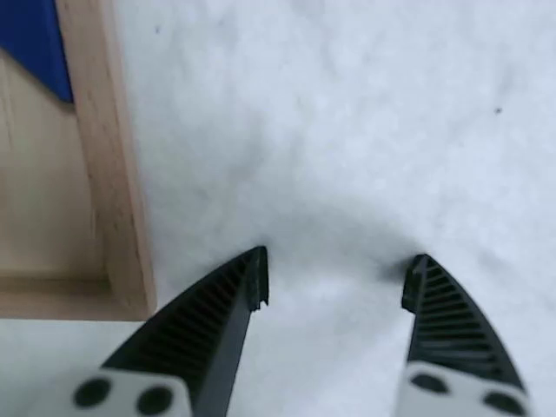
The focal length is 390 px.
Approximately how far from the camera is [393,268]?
0.12 metres

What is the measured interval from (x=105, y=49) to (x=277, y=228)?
6.3 cm

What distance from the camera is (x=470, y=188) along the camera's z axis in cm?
11.1

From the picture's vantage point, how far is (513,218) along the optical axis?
114mm

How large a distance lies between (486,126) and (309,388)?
0.336ft

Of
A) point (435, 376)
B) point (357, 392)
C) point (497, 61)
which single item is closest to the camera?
point (435, 376)

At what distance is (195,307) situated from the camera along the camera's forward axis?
3.72 inches

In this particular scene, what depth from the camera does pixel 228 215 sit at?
116mm

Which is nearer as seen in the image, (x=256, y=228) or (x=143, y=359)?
(x=143, y=359)

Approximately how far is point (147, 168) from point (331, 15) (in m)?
0.06

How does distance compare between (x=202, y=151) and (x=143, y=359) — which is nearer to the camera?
(x=143, y=359)

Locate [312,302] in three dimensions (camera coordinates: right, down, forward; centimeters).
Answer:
(0.8, 3.0, 12.6)

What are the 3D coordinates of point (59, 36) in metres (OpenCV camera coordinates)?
(-0.052, -0.040, 0.091)

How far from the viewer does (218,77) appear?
10.2 cm

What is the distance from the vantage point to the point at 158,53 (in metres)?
0.10

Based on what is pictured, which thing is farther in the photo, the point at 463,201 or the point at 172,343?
the point at 463,201

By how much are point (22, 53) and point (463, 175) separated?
0.12 meters

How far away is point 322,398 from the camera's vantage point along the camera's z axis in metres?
0.14

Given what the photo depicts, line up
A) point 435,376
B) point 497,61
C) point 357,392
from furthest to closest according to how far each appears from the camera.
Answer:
point 357,392, point 497,61, point 435,376

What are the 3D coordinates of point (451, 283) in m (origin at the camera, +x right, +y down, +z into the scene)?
(0.044, 0.020, 0.104)

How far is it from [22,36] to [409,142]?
0.323 ft

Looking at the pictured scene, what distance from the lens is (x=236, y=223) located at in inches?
4.58

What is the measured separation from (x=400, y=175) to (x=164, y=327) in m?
0.07
